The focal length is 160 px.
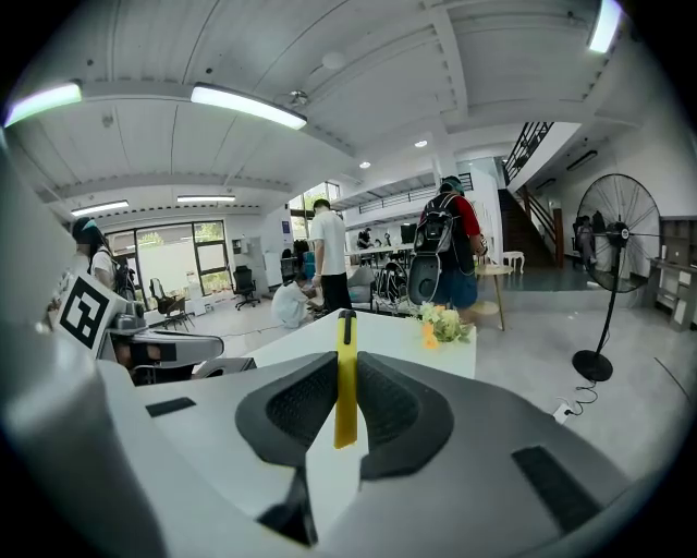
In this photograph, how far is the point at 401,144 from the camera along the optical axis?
6.819ft

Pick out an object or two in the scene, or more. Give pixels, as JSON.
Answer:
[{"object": "utility knife", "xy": [344, 410]}]

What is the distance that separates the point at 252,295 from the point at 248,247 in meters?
1.360

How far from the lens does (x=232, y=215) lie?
414.1 cm

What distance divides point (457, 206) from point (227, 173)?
12.345ft

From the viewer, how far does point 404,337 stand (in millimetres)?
487

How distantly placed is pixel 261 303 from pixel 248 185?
2.787 m

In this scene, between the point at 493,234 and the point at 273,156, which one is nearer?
the point at 273,156

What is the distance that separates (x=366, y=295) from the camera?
1984 millimetres

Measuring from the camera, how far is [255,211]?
15.052 feet

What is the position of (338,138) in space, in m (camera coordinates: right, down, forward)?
(-0.189, -2.192, 2.188)

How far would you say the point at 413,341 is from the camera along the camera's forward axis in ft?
1.491

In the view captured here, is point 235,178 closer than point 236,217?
Yes

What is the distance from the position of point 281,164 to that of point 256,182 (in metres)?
0.825

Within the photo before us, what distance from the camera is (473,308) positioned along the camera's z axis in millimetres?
1573

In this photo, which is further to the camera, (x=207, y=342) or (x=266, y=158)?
(x=266, y=158)

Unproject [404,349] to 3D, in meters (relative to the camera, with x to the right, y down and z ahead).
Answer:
(0.153, 0.205, 0.427)

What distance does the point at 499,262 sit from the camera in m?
2.961
